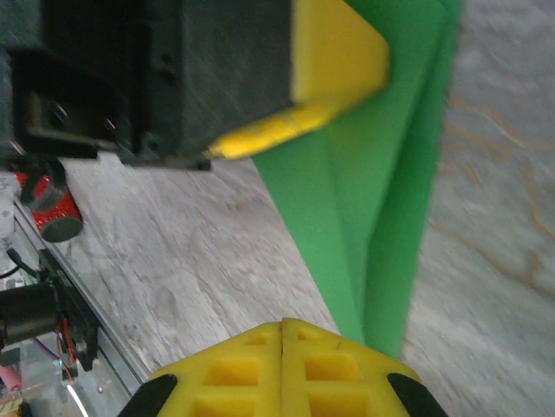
> How far do the fingertips need to slide left or right to match up with the green paper near (348, 184)?
A) left by 3 cm
B) right by 3 cm
B
